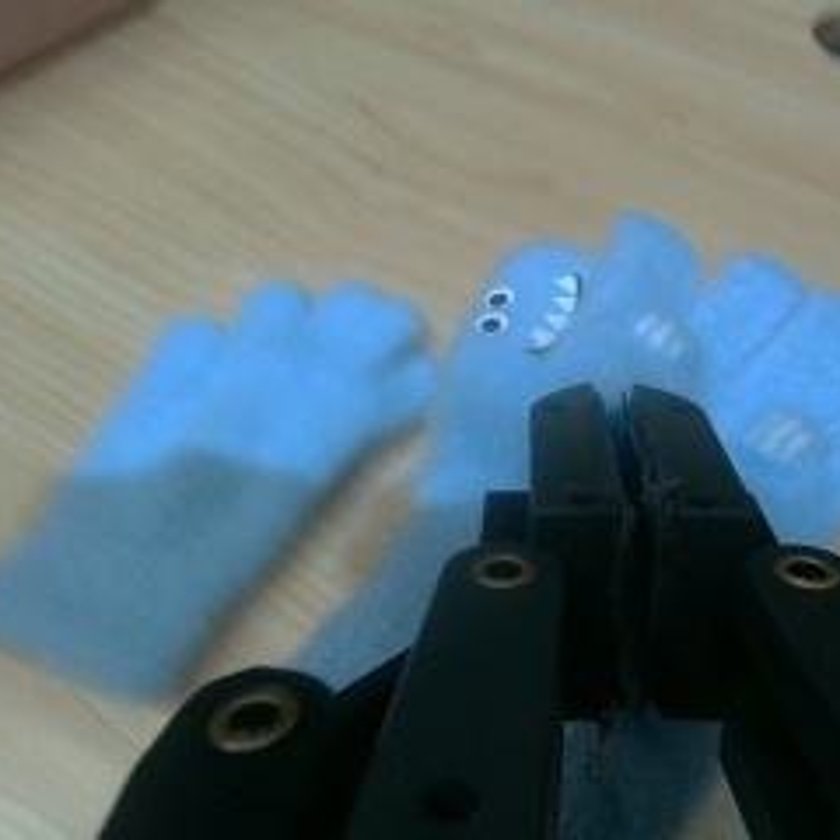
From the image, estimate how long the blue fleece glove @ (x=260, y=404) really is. About 0.129 metres
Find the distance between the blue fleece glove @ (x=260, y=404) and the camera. About 0.202 metres
